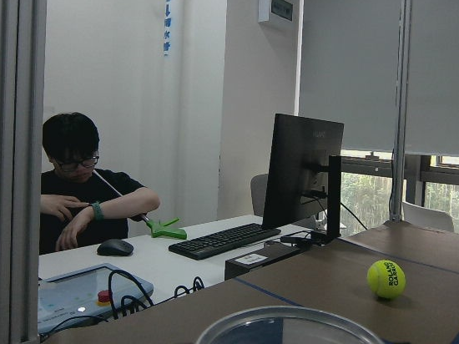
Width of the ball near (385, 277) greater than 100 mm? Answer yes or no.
No
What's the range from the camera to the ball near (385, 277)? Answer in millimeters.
697 mm, roughly.
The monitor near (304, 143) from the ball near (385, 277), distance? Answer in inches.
Somewhere around 22 in.
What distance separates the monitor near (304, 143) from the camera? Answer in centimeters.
The camera is 119 cm from the monitor near (304, 143).
